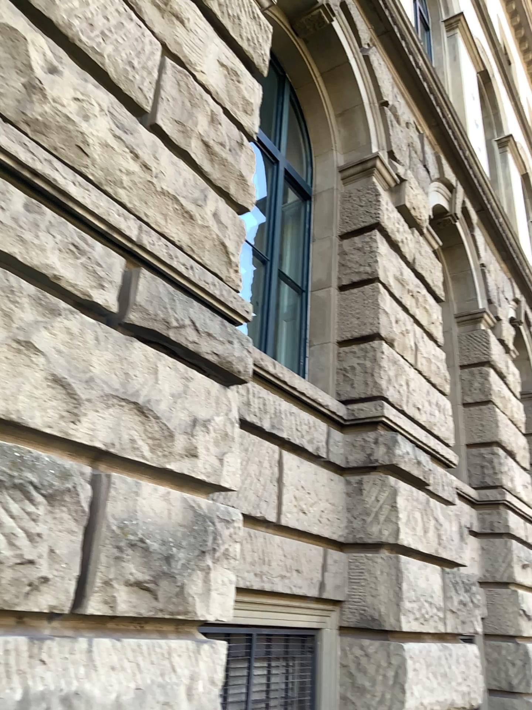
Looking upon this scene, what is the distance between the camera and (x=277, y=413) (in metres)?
3.73

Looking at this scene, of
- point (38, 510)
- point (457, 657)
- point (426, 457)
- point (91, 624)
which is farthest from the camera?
point (426, 457)

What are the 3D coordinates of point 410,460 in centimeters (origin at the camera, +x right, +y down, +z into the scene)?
(116, 90, 471)

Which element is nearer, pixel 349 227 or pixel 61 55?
pixel 61 55

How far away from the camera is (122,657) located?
75.9 inches

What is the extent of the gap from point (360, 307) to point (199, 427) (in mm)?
2505

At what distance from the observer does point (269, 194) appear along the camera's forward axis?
472 centimetres

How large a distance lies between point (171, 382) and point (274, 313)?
7.11 ft

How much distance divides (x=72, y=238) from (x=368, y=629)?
9.68 ft

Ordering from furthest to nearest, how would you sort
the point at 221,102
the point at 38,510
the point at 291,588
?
the point at 291,588 > the point at 221,102 > the point at 38,510

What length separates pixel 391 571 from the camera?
373 cm

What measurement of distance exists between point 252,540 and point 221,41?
9.47ft

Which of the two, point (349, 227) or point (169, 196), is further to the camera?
point (349, 227)

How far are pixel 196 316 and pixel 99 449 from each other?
840 millimetres

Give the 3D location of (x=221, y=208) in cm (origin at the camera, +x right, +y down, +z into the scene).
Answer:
(-23, -74, 314)

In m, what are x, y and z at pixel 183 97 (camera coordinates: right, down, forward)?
(-0.41, -1.25, 2.95)

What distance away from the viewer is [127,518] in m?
2.01

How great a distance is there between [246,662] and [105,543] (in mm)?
1983

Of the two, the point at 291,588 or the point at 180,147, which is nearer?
the point at 180,147

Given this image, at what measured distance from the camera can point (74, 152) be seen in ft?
7.36

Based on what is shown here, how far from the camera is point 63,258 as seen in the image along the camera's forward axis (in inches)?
80.8

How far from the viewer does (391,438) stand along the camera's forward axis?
4.27m

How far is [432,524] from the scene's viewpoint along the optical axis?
4879 mm
